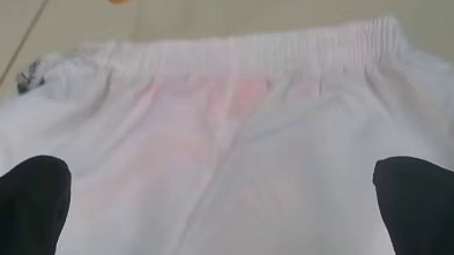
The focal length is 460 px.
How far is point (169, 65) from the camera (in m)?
0.292
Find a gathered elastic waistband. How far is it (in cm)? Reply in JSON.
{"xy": [359, 44], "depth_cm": 27.0}
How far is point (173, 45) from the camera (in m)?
0.294
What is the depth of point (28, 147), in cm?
26.7
